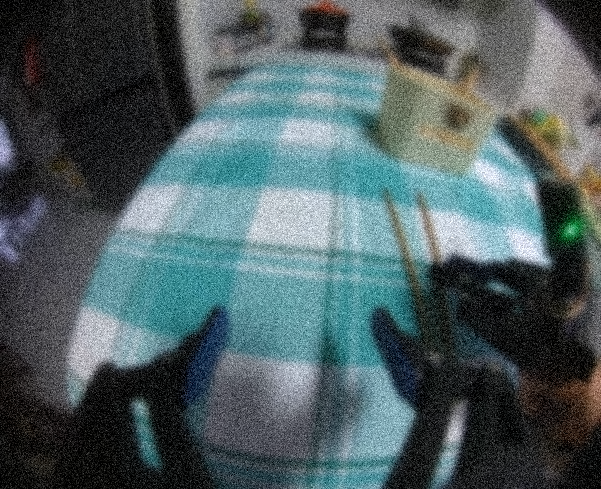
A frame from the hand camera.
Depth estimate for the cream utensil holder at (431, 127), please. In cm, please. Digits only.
24.4
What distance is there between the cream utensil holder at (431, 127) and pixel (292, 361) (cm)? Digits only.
31.9
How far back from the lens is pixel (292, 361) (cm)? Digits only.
15.3
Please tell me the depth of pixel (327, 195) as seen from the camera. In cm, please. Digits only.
24.5
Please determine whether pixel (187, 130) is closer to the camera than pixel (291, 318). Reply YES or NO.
NO
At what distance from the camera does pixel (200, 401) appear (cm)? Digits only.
13.0
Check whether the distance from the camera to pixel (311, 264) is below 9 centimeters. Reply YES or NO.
NO
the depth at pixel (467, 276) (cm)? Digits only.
14.5
